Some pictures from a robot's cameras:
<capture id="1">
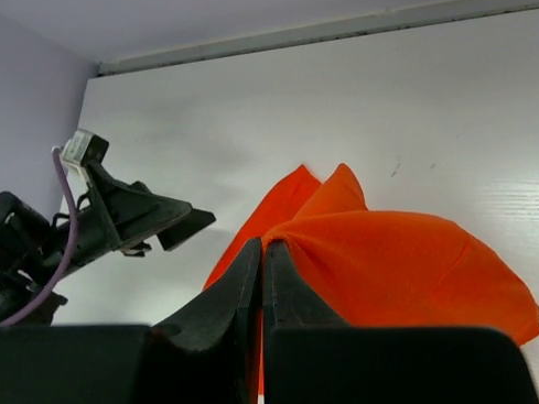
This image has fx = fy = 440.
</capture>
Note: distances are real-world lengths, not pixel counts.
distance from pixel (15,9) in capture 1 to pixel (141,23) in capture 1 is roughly 0.225m
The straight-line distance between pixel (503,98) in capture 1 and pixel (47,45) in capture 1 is 0.780m.
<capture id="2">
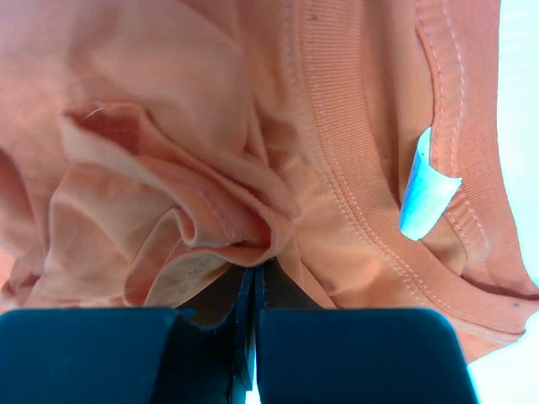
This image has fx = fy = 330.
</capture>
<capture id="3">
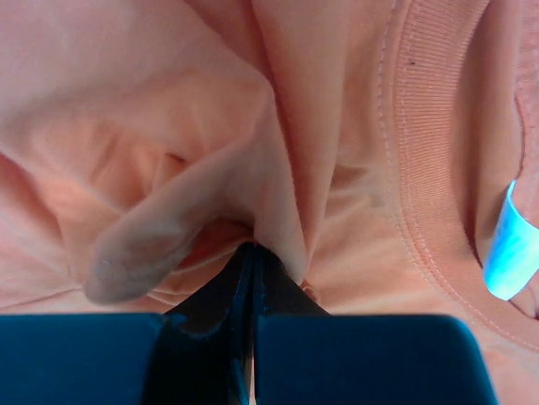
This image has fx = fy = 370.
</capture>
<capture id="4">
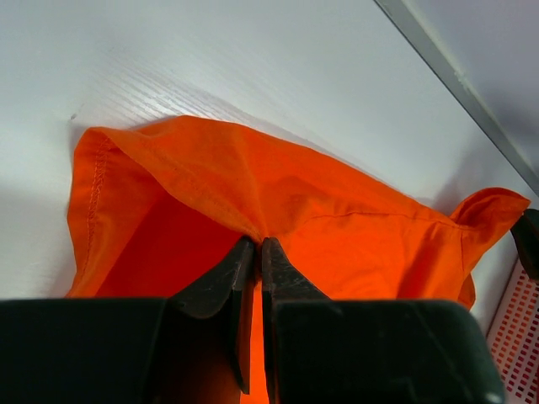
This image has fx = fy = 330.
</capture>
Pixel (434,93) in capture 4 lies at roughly 0.354m from the camera.
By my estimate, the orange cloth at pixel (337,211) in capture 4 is 0.306m from the camera.
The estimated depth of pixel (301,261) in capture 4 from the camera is 0.298m.
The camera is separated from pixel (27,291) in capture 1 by 0.464m.
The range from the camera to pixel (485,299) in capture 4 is 0.551m.
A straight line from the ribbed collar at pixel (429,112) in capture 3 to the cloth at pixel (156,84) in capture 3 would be 0.085m long.
